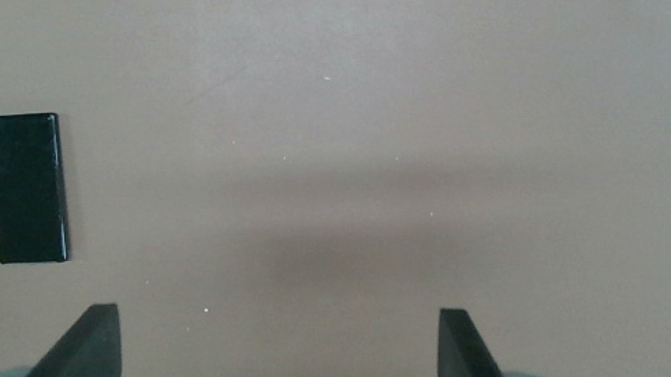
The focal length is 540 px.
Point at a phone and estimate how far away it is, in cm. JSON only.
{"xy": [24, 141], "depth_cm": 55.6}
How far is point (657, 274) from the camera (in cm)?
56.4
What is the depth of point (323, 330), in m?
0.57
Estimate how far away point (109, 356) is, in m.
0.14
